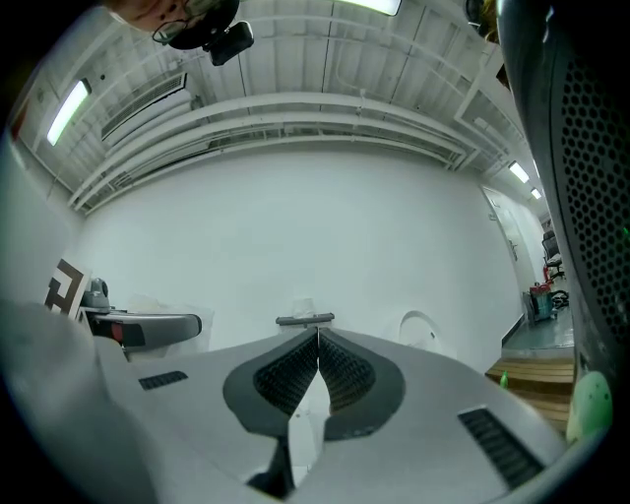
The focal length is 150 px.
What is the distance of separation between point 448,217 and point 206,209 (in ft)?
7.23

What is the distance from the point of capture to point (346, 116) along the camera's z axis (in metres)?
1.01

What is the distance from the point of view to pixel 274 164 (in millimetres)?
1196

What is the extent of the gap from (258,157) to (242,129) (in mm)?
302

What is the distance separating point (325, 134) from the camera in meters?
1.23

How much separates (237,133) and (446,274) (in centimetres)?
219.0

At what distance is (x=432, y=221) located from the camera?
3.693 feet

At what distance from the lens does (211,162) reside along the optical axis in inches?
46.40

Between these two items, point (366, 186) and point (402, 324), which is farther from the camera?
point (366, 186)

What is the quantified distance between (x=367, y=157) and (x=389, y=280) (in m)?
1.26

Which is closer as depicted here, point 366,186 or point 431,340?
point 431,340

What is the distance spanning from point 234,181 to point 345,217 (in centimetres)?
97.2

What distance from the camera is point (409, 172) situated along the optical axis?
1.35 m

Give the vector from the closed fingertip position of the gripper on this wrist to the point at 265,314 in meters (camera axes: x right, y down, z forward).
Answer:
(-0.284, 0.287, 0.662)

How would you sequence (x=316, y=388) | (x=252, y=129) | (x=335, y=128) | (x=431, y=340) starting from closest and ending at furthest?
1. (x=316, y=388)
2. (x=431, y=340)
3. (x=252, y=129)
4. (x=335, y=128)

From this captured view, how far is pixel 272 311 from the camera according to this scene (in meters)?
0.78

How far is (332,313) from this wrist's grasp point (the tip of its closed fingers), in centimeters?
72.3

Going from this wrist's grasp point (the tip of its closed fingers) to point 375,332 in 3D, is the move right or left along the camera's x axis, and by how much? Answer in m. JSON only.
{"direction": "right", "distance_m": 0.349}

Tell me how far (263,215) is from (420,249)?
1.21m

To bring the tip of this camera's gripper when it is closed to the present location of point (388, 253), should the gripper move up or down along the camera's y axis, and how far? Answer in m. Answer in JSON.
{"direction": "up", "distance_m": 0.054}

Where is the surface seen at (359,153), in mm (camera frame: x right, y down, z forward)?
(451, -1073, 1370)

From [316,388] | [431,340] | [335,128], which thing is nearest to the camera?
[316,388]

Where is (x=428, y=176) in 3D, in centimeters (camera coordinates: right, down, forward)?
(130.2, -90.2, 137.9)

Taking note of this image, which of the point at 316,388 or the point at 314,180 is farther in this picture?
the point at 314,180

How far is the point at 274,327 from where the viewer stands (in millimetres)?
749

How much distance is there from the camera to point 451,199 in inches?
50.92

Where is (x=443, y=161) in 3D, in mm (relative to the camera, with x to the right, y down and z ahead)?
(1766, -1287, 1500)
